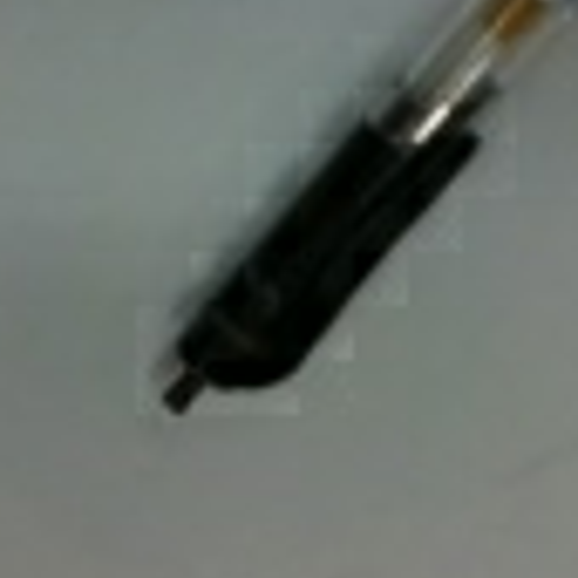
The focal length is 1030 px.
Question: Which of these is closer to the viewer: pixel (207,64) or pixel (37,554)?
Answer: pixel (207,64)

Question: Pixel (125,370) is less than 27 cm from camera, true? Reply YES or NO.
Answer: YES

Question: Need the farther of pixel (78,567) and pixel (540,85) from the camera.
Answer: pixel (78,567)

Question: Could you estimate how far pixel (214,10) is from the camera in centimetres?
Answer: 14.0

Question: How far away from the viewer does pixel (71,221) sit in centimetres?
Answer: 15.3

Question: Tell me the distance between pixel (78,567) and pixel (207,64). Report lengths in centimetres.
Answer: 8.8

